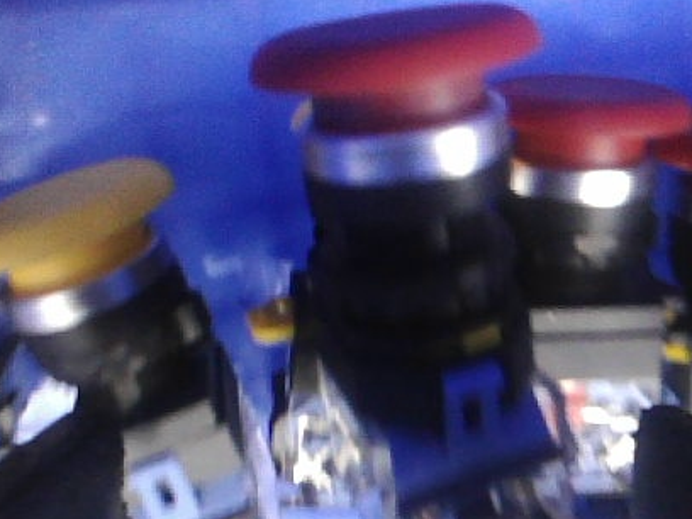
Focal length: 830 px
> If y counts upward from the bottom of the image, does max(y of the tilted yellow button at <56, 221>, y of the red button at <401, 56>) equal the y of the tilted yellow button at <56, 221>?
No
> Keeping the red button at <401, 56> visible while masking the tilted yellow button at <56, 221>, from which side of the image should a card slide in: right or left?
Left
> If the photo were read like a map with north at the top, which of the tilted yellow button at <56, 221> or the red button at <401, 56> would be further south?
The tilted yellow button
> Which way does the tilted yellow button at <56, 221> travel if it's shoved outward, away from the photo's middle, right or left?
Left
